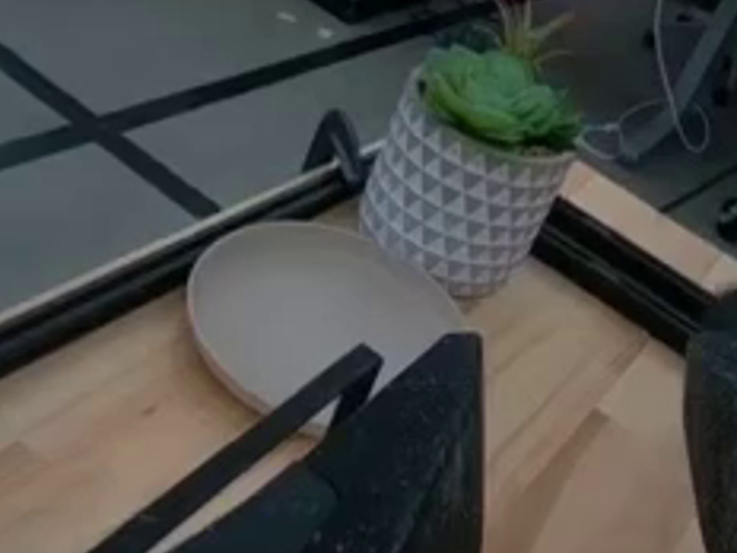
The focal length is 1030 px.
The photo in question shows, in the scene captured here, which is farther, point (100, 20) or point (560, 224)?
point (100, 20)

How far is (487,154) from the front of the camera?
2.217 ft

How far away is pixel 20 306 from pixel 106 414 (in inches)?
3.12

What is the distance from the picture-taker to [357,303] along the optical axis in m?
0.719

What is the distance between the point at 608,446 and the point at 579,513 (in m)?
0.071

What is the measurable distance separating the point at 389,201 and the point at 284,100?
190.9cm

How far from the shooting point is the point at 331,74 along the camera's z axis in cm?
278.4

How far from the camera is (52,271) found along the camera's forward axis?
1.892m

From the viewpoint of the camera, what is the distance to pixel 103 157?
7.183ft

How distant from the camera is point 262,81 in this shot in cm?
263.1

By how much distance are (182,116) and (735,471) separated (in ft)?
7.821

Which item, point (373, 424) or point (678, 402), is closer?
point (373, 424)

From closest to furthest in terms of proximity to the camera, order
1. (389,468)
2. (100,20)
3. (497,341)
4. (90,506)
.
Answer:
(389,468)
(90,506)
(497,341)
(100,20)

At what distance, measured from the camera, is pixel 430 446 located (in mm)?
79

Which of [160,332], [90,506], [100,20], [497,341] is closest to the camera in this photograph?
[90,506]

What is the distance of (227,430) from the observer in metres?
0.599

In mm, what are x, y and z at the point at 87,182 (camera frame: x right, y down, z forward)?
(-544, -188, 2110)

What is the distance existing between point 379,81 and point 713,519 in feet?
9.202

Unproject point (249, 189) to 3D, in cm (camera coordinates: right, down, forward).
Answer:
(-24.7, -19.0, 225.7)

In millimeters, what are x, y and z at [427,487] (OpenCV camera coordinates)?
(4, 14, 72)

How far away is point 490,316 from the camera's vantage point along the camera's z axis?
75.4 cm

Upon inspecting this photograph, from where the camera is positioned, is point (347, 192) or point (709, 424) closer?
point (709, 424)

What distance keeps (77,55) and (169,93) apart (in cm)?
22.4
